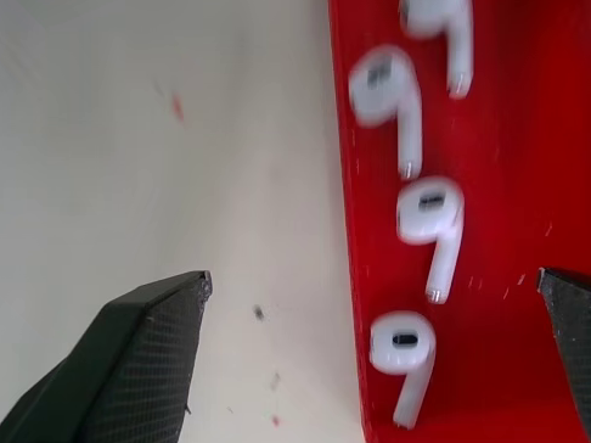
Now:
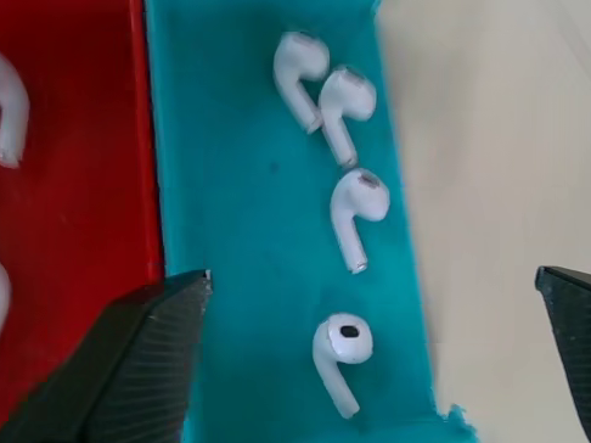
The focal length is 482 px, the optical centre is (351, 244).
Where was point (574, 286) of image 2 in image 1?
on the gripper
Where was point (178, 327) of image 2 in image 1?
on the gripper
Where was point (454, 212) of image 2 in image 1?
out of view
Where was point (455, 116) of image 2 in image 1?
out of view
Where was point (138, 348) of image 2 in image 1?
on the gripper
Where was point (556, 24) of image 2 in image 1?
out of view
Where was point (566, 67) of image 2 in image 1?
out of view
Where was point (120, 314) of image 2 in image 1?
on the gripper
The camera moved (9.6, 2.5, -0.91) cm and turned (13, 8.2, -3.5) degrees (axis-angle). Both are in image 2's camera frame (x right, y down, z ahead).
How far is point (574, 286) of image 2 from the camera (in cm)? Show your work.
Same point in image 1: it moves with the camera, so can't triangulate
Estimated depth ~ 8.7 cm
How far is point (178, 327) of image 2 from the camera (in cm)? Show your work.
Same point in image 1: it moves with the camera, so can't triangulate
Estimated depth ~ 8.3 cm
